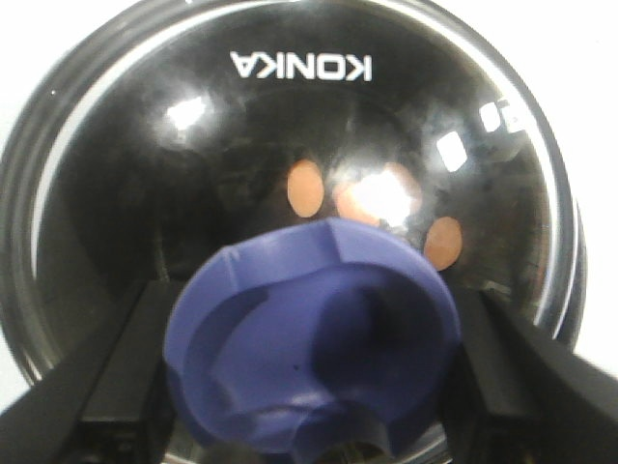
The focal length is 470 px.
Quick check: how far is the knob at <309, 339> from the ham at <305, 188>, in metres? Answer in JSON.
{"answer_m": 0.11}

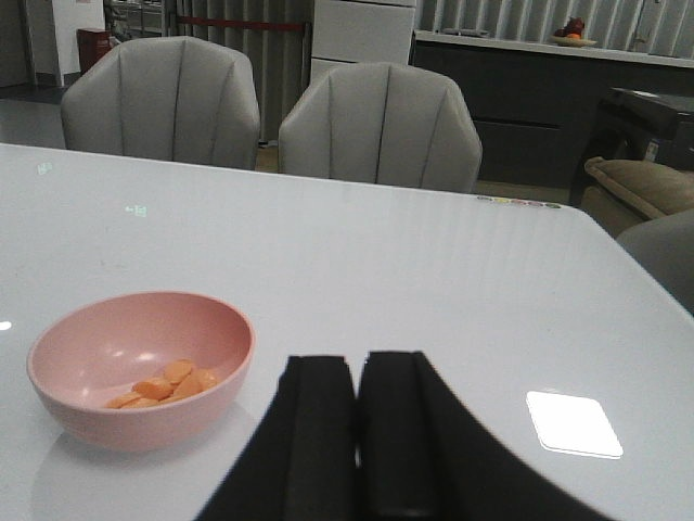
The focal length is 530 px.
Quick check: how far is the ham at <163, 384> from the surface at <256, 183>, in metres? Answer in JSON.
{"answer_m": 0.51}

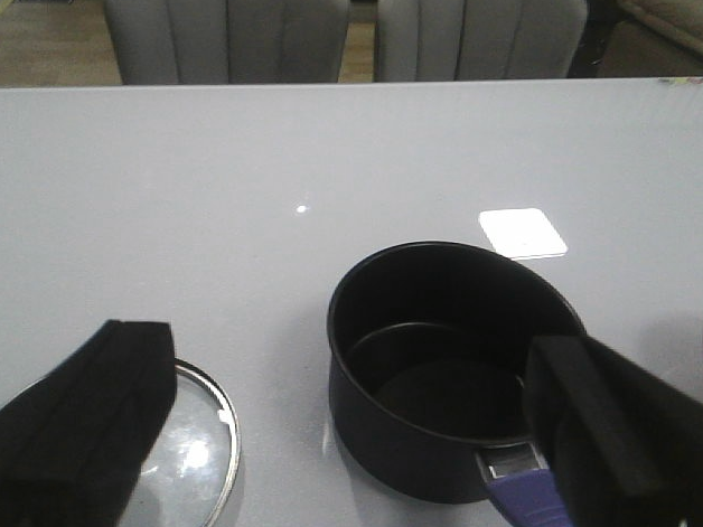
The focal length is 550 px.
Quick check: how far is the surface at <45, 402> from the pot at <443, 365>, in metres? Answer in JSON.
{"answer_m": 0.37}

